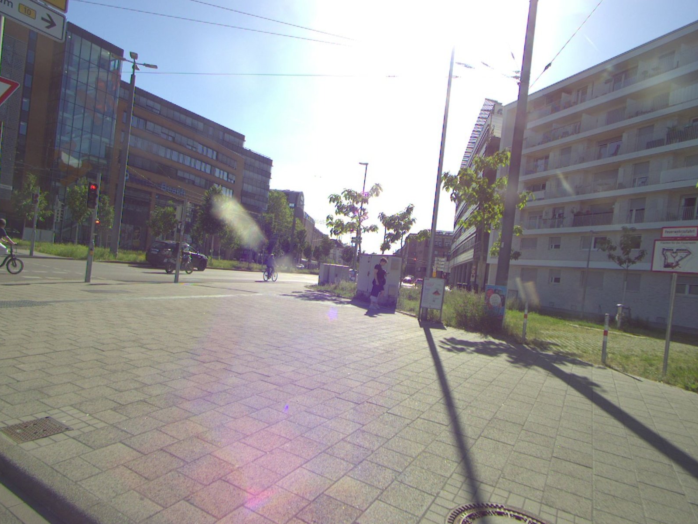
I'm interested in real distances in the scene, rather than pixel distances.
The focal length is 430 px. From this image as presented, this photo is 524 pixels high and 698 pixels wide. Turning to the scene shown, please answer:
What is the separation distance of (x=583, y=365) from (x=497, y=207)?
8.32 meters

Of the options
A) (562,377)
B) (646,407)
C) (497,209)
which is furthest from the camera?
(497,209)

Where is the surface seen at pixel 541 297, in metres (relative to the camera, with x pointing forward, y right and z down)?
(43.24, 18.99, 3.37)

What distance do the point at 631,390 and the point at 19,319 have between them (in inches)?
377

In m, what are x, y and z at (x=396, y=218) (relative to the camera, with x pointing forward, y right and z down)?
(32.14, 3.48, -3.10)

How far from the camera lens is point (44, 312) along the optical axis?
7545mm

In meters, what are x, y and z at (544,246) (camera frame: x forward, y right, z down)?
(43.00, 19.11, -1.39)

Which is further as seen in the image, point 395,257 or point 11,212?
point 11,212

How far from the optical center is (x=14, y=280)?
40.9 feet

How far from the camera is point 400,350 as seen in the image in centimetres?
765

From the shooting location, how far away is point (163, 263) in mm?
23251

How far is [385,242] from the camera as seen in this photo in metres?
32.5

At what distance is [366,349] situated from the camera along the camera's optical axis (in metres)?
7.34

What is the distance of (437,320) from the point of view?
513 inches

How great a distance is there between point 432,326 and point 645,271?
30.7 m

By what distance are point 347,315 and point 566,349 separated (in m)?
5.53

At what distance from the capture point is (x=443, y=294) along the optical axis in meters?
12.9

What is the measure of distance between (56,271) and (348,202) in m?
14.4

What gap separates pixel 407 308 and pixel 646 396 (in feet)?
32.0

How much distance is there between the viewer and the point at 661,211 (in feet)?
108

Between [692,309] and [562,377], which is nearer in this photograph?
[562,377]

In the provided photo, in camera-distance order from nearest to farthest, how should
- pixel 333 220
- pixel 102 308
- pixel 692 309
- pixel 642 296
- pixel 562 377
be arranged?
pixel 562 377, pixel 102 308, pixel 333 220, pixel 692 309, pixel 642 296

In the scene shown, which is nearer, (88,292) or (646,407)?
(646,407)
